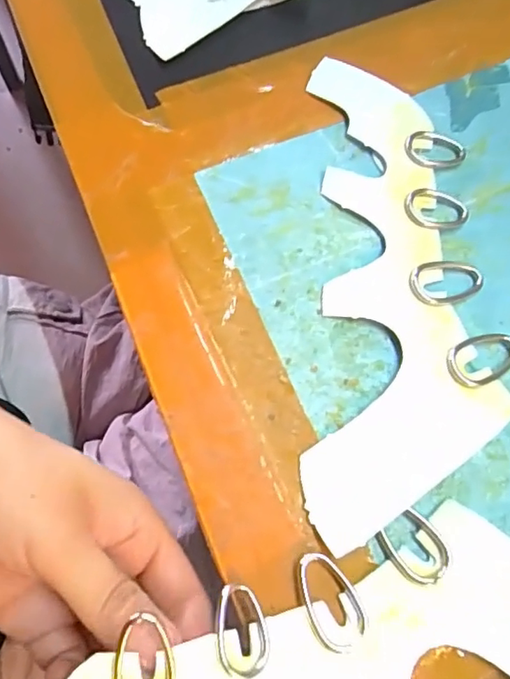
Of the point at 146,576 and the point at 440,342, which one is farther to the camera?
the point at 440,342

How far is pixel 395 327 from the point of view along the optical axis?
0.795 ft

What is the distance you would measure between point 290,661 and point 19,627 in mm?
101

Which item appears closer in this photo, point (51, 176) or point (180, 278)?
point (180, 278)

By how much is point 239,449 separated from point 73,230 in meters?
1.064

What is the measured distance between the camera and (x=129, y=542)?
0.213 meters

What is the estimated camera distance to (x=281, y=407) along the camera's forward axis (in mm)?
232

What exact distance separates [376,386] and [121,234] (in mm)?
130

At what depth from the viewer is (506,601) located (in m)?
0.210

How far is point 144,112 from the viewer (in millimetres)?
270

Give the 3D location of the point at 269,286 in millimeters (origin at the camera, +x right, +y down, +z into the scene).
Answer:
(6, -24, 247)

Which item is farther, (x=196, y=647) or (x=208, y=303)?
(x=208, y=303)

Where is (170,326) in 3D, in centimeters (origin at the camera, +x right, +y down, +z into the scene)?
(-3.7, -0.6, 24.0)

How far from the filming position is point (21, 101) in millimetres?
1097

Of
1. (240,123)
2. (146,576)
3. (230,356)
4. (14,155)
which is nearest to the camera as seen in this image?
(146,576)

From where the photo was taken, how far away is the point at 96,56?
278mm

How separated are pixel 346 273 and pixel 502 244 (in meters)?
0.078

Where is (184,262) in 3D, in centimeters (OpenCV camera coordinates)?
(-3.2, -3.5, 24.8)

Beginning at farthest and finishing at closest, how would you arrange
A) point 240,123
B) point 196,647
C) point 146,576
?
point 240,123 > point 146,576 > point 196,647

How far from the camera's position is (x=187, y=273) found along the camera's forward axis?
0.247 m

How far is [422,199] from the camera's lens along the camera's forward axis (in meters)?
0.262

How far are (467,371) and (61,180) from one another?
3.514 feet

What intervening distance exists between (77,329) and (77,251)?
83.8 centimetres
